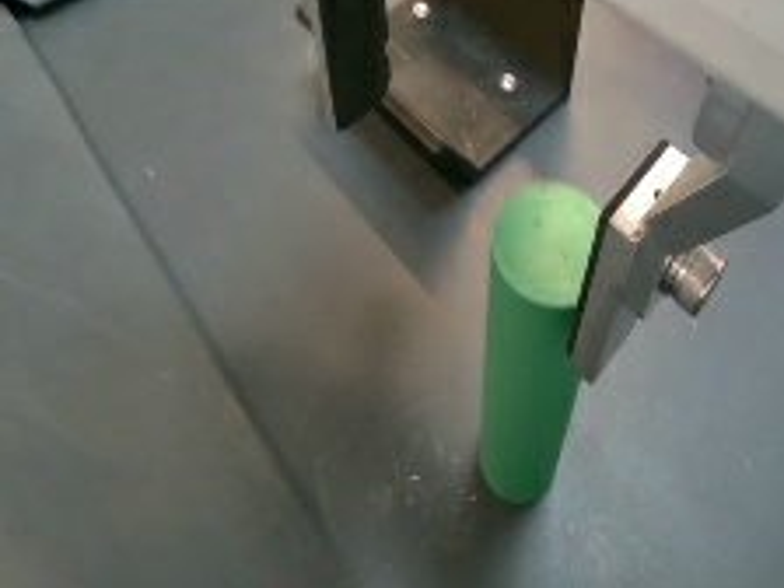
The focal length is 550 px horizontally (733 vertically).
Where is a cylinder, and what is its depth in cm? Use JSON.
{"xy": [544, 239], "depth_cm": 14.3}
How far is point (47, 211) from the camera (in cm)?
24.1
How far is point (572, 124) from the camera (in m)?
0.311
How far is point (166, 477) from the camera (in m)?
0.181
